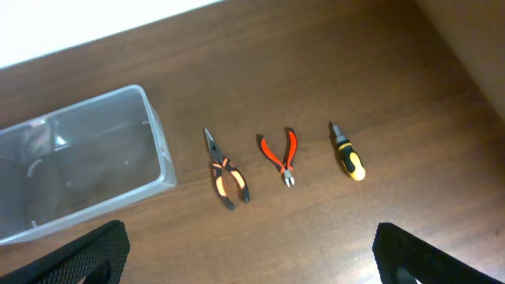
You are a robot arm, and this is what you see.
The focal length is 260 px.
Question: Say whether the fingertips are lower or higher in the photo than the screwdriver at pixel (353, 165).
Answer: lower

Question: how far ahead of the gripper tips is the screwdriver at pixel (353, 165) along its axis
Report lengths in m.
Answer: 0.329 m

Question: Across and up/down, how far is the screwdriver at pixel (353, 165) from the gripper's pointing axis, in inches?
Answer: 7.2 in right, 6.2 in down

